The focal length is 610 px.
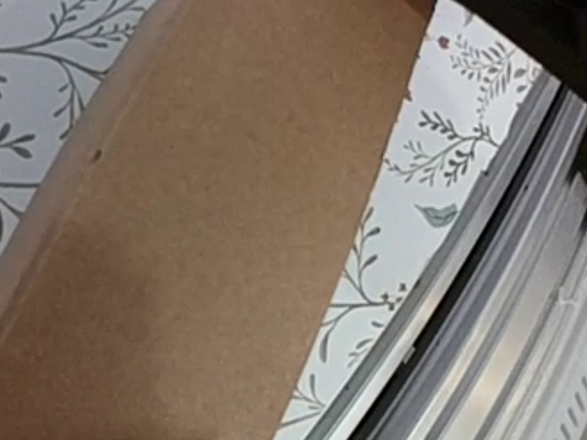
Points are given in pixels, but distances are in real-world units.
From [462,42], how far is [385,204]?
106 mm

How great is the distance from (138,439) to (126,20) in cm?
14.9

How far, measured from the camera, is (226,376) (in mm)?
98

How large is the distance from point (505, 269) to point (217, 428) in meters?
0.232

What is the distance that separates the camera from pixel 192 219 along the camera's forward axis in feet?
0.325

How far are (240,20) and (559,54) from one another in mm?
69

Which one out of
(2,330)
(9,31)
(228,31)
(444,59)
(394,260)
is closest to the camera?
(2,330)

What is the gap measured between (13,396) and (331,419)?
0.541 feet

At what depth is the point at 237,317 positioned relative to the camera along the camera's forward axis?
101 millimetres

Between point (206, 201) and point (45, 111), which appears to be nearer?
point (206, 201)

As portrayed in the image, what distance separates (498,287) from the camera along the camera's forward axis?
0.291m

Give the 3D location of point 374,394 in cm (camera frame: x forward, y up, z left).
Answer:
(24.3, -7.1, -3.4)

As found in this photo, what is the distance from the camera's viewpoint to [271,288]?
10.5cm

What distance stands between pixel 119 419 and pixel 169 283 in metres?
0.023

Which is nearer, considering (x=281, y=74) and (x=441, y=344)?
(x=281, y=74)

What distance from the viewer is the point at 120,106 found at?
9.7 cm

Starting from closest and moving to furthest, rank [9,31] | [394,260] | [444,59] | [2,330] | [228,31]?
[2,330], [228,31], [9,31], [394,260], [444,59]

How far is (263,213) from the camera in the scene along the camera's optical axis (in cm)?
10.6

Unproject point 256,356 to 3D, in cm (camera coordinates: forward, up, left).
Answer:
(10.2, -2.3, 0.6)

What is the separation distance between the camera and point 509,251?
0.983 ft

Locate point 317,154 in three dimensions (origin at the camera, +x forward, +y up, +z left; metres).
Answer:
(0.113, 0.012, -0.005)

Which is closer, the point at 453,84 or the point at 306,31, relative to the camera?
the point at 306,31

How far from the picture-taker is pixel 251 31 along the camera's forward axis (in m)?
0.111
